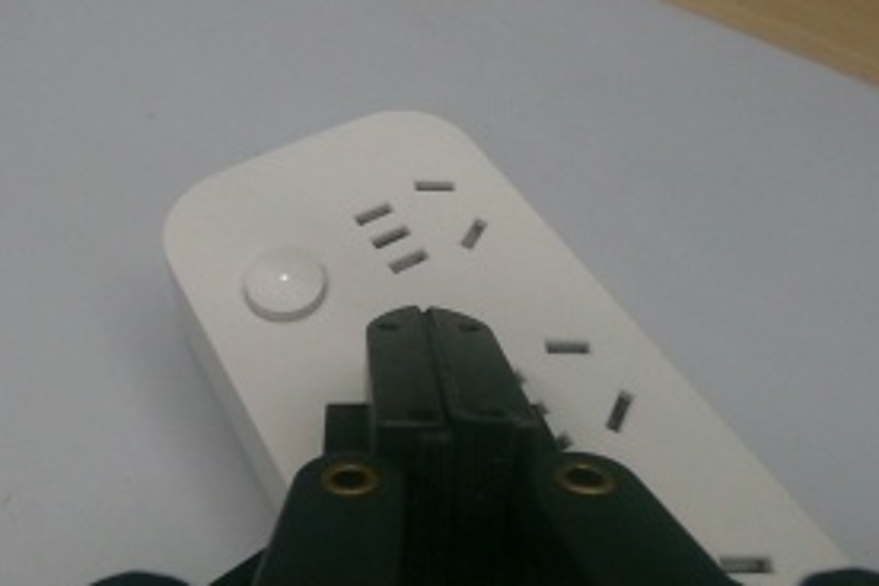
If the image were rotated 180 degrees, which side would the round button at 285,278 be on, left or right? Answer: Right
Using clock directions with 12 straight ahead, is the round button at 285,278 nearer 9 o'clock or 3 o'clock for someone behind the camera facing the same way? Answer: 9 o'clock
